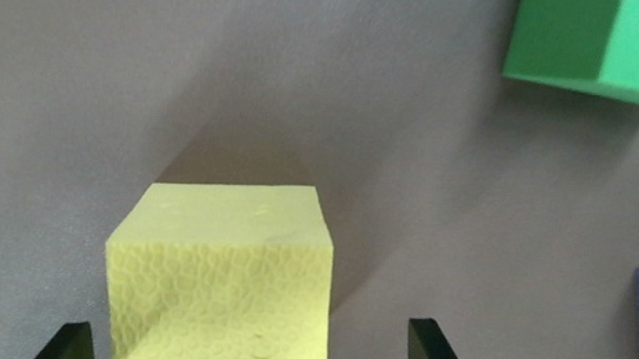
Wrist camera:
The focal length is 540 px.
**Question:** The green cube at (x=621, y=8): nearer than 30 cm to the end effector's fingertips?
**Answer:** yes

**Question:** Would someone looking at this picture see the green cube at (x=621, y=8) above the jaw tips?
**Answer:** yes

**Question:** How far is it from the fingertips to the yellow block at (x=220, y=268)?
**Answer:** 37 mm

